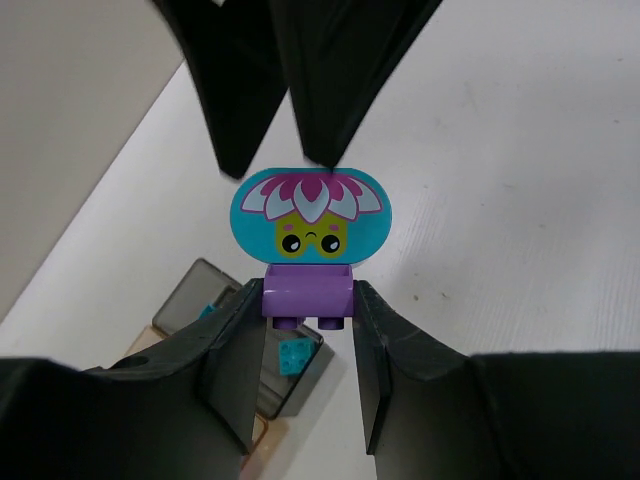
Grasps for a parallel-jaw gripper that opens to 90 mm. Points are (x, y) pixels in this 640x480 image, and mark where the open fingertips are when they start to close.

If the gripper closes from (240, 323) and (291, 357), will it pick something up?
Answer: No

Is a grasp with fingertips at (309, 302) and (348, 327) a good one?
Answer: No

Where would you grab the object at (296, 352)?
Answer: [[289, 327], [308, 400]]

